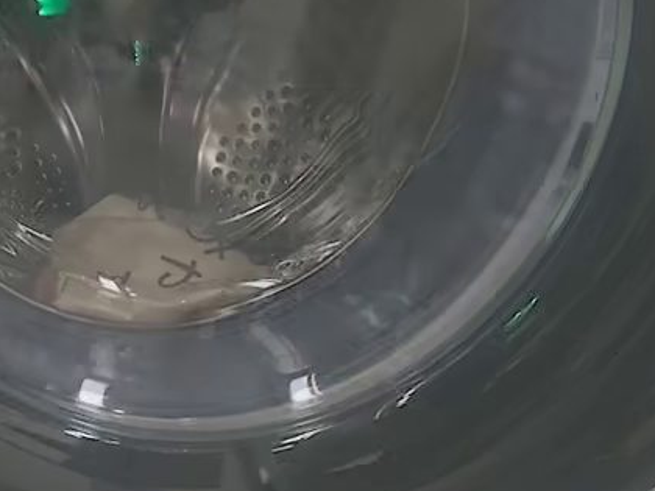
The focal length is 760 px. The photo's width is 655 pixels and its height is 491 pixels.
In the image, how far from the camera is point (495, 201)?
14.61 inches

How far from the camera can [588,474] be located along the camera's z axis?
1.251 feet

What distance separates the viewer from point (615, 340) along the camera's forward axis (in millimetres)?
372

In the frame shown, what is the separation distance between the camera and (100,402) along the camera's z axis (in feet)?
1.16

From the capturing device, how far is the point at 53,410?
0.34 metres

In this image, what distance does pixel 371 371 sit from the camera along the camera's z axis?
1.272 ft

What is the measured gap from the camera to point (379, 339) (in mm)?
391

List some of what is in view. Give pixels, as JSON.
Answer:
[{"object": "clothes", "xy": [134, 267]}]

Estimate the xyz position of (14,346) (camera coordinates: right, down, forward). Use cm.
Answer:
(-14.5, 4.5, 33.9)

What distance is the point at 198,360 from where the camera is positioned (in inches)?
14.93
